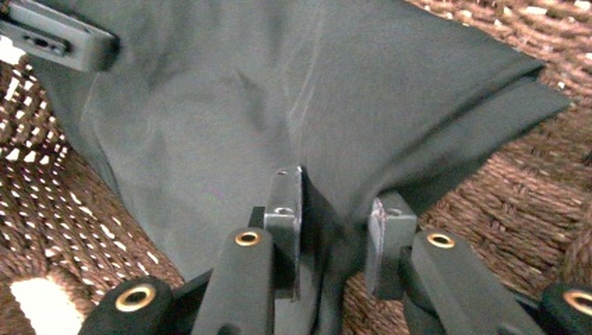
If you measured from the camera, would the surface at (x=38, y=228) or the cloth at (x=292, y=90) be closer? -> the cloth at (x=292, y=90)
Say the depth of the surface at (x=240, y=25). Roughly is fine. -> 174mm
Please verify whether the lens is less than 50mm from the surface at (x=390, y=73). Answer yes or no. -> no
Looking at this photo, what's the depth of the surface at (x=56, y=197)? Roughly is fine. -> 256mm
